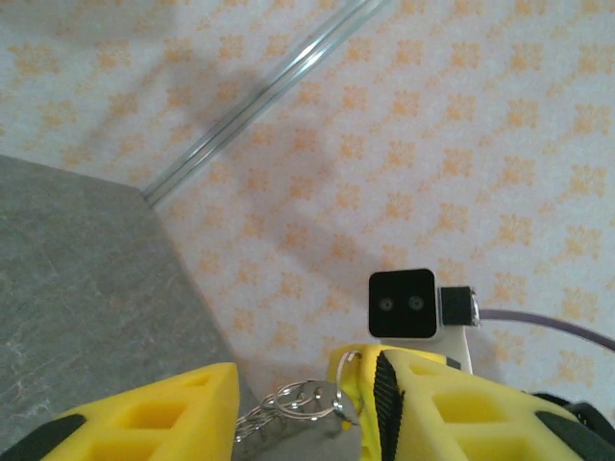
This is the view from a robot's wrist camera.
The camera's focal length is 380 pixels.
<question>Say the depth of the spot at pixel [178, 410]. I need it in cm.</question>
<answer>7.0</answer>
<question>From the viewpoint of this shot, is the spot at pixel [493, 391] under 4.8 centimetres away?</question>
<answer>no</answer>
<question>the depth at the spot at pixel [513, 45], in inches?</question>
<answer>24.5</answer>
